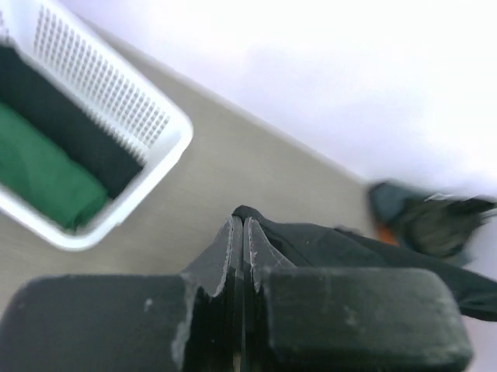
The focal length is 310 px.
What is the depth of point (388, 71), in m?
0.555
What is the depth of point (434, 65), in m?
0.528
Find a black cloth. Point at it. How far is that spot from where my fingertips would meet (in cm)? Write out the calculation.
Where the fingertips would meet: at (242, 225), depth: about 14.9 cm
Black cloth: at (26, 92), depth: about 42.1 cm
Forward = object depth - fingertip depth = 42.1 - 14.9 = 27.2 cm
Right of the fingertips: about -30.8 cm
Down from the fingertips: about -15.1 cm
Total distance = sqrt(forward^2 + right^2 + down^2) = sqrt(27.2^2 + (-30.8)^2 + (-15.1)^2) = 43.8 cm
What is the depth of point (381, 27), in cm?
49.0
